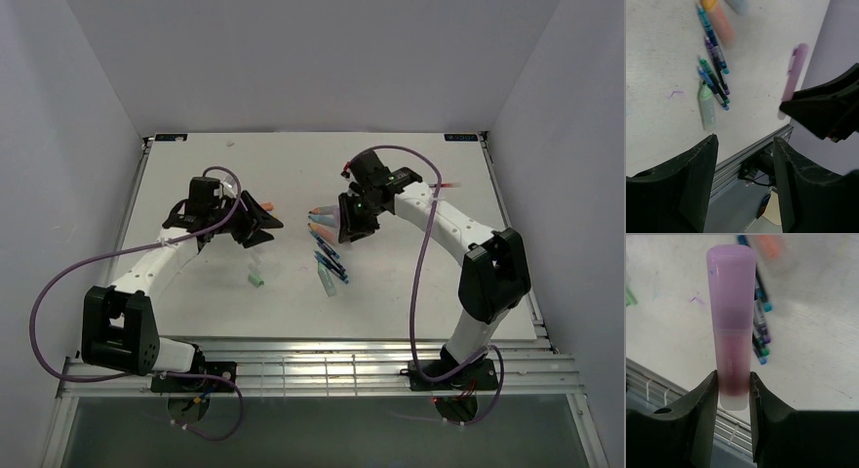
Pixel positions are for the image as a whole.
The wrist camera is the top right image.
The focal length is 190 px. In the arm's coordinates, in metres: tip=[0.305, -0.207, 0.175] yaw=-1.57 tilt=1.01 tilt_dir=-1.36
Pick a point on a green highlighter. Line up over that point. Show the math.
Green highlighter: pixel (707, 107)
Spot straight below the gripper: (631, 84)
Gap right in the image: about 0.091 m
Gap up in the image: about -0.084 m
Image right, in the arm's axes = (cos(yaw), sin(yaw)) = (cos(-1.57), sin(-1.57)) = (0.001, -1.000)
Image up, in the arm's axes = (-sin(yaw), cos(yaw)) = (1.000, 0.001)
Move = gap right * image right + gap up * image up = 0.091 * (0.001, -1.000) + (-0.084) * (1.000, 0.001) = (-0.084, -0.091) m
Target = tip + move = (0.305, -0.207) + (-0.084, -0.091) = (0.221, -0.298) m
Distance to move = sqrt((-0.084)^2 + (-0.091)^2) = 0.124 m
Lined up before moving (within 0.02 m)? 0.124 >= 0.02, so no
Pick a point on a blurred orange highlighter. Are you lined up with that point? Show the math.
Blurred orange highlighter: pixel (720, 23)
Spot straight below the gripper: (631, 84)
Gap right in the image: about 0.139 m
Gap up in the image: about 0.037 m
Image right, in the arm's axes = (cos(yaw), sin(yaw)) = (cos(-1.57), sin(-1.57)) = (0.001, -1.000)
Image up, in the arm's axes = (-sin(yaw), cos(yaw)) = (1.000, 0.001)
Move = gap right * image right + gap up * image up = 0.139 * (0.001, -1.000) + 0.037 * (1.000, 0.001) = (0.037, -0.139) m
Target = tip + move = (0.305, -0.207) + (0.037, -0.139) = (0.342, -0.346) m
Distance to move = sqrt(0.037^2 + (-0.139)^2) = 0.144 m
Lined up (within 0.02 m)? 0.144 >= 0.02, so no
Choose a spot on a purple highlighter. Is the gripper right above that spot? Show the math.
Purple highlighter: pixel (792, 77)
Spot straight below the gripper: (631, 84)
Gap right in the image: about 0.143 m
Gap up in the image: about -0.018 m, ignoring height (the point only appears above the landing spot because of the viewpoint)
Image right, in the arm's axes = (cos(yaw), sin(yaw)) = (cos(-1.57), sin(-1.57)) = (0.001, -1.000)
Image up, in the arm's axes = (-sin(yaw), cos(yaw)) = (1.000, 0.001)
Move = gap right * image right + gap up * image up = 0.143 * (0.001, -1.000) + (-0.018) * (1.000, 0.001) = (-0.018, -0.143) m
Target = tip + move = (0.305, -0.207) + (-0.018, -0.143) = (0.287, -0.350) m
Distance to move = sqrt((-0.018)^2 + (-0.143)^2) = 0.144 m
Lined up (within 0.02 m)? 0.144 >= 0.02, so no
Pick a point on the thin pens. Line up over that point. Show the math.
Thin pens: pixel (717, 67)
Spot straight below the gripper: (631, 84)
Gap right in the image: about 0.130 m
Gap up in the image: about -0.028 m, ignoring height (the point only appears above the landing spot because of the viewpoint)
Image right, in the arm's axes = (cos(yaw), sin(yaw)) = (cos(-1.57), sin(-1.57)) = (0.001, -1.000)
Image up, in the arm's axes = (-sin(yaw), cos(yaw)) = (1.000, 0.001)
Move = gap right * image right + gap up * image up = 0.130 * (0.001, -1.000) + (-0.028) * (1.000, 0.001) = (-0.028, -0.130) m
Target = tip + move = (0.305, -0.207) + (-0.028, -0.130) = (0.277, -0.337) m
Distance to move = sqrt((-0.028)^2 + (-0.130)^2) = 0.133 m
Lined up before moving (within 0.02 m)? 0.133 >= 0.02, so no
